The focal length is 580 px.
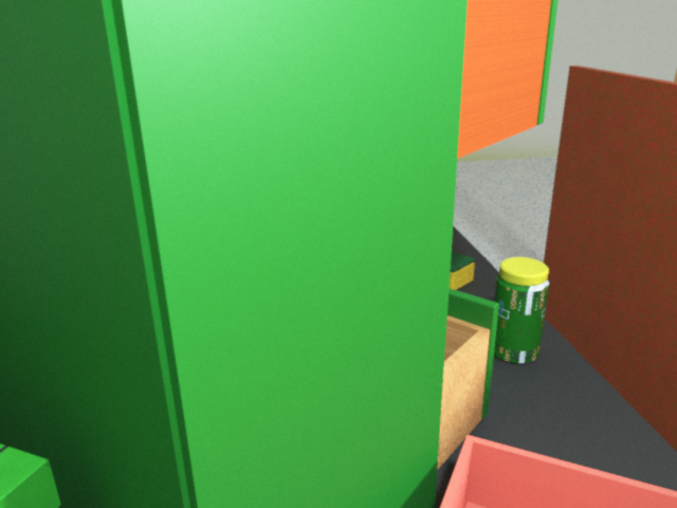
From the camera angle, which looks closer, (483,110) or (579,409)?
(483,110)

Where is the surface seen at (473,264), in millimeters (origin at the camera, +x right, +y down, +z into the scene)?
(224, 17, 967)

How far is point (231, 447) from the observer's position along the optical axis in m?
0.286

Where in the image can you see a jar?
(520, 309)

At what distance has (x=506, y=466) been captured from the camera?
1.676ft

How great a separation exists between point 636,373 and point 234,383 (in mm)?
1089

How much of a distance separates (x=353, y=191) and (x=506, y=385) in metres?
0.484

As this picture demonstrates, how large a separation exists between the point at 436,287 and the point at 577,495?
0.764 ft

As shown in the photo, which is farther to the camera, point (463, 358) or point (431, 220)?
point (463, 358)

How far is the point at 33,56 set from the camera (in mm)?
233

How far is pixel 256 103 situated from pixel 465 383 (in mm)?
412

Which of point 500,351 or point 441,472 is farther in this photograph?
point 500,351

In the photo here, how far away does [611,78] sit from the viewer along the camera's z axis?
1.149 m

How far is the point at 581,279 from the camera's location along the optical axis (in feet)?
4.311

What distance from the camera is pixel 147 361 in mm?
254

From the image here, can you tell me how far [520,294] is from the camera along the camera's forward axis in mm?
710

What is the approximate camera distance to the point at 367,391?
380mm

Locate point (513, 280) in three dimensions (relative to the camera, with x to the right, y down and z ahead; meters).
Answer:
(0.214, 0.033, 0.711)
